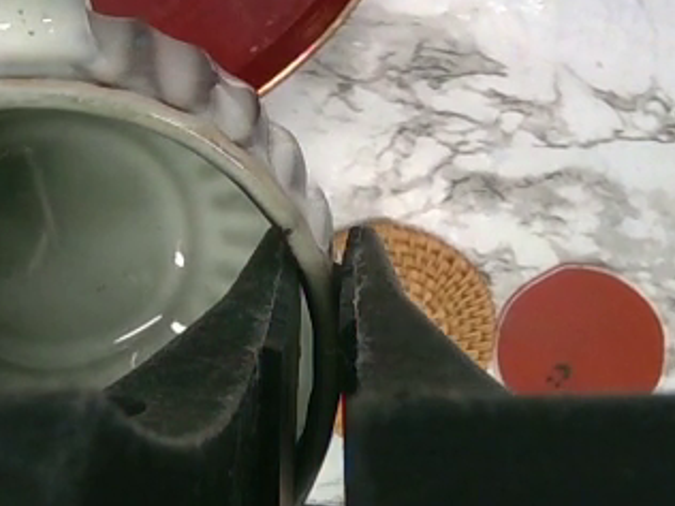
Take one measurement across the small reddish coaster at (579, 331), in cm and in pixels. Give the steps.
Actual span: about 7.8 cm
Opposite edges: (498, 329), (663, 329)
Apparent span = 663 - 498 = 165 px
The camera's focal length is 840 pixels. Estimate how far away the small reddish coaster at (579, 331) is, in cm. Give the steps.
Depth = focal length * actual span / apparent span = 840 * 7.8 / 165 = 39.7 cm
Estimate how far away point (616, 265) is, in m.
0.374
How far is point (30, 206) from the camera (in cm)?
15.2
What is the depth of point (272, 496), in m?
0.088
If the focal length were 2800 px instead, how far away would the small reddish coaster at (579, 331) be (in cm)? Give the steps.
Depth = focal length * actual span / apparent span = 2800 * 7.8 / 165 = 132.4 cm
